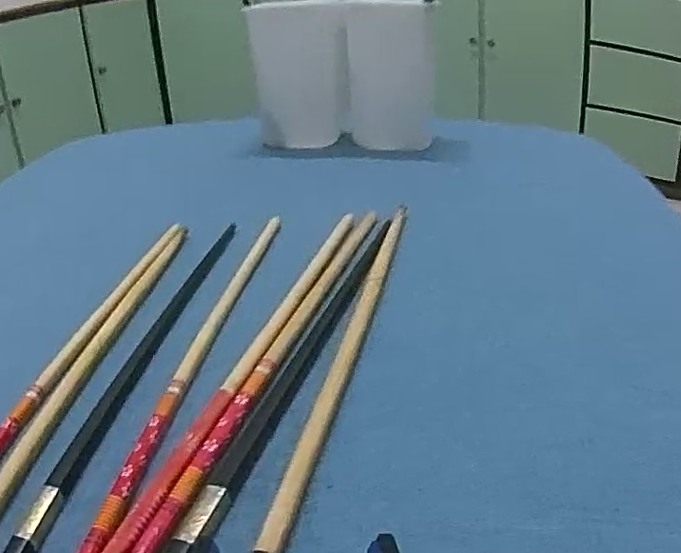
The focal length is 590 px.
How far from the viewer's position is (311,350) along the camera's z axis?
8.41 inches

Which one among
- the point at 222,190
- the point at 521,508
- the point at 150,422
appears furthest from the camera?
the point at 222,190

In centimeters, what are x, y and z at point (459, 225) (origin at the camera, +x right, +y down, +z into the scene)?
(6.7, -3.0, 32.7)

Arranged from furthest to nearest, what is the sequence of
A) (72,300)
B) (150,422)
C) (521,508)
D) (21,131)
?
1. (21,131)
2. (72,300)
3. (150,422)
4. (521,508)

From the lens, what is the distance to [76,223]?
36.7cm

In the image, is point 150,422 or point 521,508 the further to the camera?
point 150,422

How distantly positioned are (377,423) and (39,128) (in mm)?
1929

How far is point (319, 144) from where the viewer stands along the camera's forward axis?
0.483 meters

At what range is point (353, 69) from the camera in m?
0.449

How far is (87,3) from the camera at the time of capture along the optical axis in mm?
1873

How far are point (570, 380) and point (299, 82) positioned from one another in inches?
13.38

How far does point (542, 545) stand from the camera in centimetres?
13.7

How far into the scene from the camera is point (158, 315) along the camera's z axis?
9.80 inches

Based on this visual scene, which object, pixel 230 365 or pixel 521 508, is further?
pixel 230 365

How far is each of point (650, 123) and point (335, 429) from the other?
2114mm

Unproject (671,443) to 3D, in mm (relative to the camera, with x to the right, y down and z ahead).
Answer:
(113, 50, 169)

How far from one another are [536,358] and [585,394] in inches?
1.00

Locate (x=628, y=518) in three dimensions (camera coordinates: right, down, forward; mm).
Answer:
(85, 65, 143)

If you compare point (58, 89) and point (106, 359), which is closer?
point (106, 359)

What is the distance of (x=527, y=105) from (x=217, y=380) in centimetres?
204.5

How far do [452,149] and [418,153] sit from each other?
32 mm

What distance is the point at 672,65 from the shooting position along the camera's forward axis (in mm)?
1730

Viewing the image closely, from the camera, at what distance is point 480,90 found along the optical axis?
2033 millimetres
